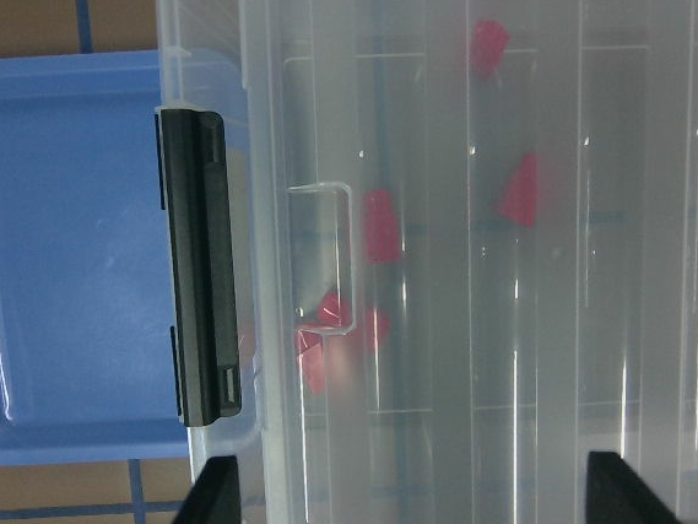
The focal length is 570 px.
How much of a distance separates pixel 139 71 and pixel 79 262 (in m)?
0.168

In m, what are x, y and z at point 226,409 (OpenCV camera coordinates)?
(-0.072, 0.086, 0.336)

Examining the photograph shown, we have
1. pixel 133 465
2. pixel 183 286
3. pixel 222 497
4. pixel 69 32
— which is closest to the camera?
pixel 222 497

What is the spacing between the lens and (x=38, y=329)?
50.1cm

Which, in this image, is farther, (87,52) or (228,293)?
(87,52)

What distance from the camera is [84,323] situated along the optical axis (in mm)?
500

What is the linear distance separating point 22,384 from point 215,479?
45.7 centimetres

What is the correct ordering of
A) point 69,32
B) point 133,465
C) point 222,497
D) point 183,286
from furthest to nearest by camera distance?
point 133,465
point 69,32
point 183,286
point 222,497

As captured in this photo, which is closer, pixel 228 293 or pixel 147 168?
pixel 228 293

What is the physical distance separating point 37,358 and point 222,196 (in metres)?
0.295

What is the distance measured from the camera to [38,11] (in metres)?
0.470

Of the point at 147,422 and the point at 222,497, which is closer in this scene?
the point at 222,497

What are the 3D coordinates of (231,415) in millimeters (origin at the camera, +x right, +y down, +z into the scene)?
(-69, 90, 338)

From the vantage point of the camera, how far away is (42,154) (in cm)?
48.3

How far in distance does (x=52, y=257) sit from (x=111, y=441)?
0.545 feet

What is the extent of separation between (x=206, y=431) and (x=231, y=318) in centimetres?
6.7

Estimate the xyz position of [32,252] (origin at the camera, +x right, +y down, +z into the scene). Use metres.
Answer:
(-0.270, -0.008, 0.493)

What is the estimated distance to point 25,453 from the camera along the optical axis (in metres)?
0.493

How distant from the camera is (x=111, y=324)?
49.9 centimetres

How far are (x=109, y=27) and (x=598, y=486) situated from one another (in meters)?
0.487

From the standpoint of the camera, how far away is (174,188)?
1.030 feet

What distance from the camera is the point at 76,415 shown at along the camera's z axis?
0.510 meters

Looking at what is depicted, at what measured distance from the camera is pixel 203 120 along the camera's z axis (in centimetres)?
31.7
